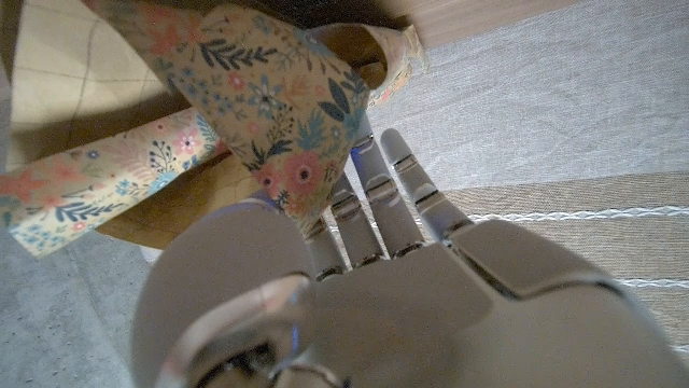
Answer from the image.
3D distance between the spot at pixel (586, 64) and the spot at pixel (437, 39) (centimetres): 20.9
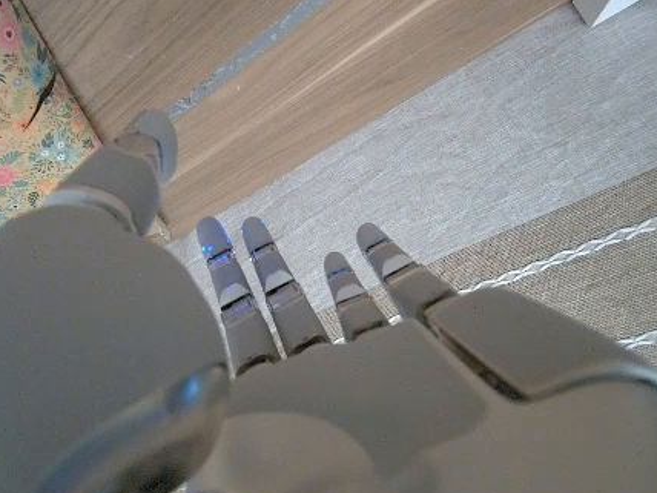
3D distance between the spot at pixel (404, 163) and the spot at pixel (541, 40) (centimetres): 22.0
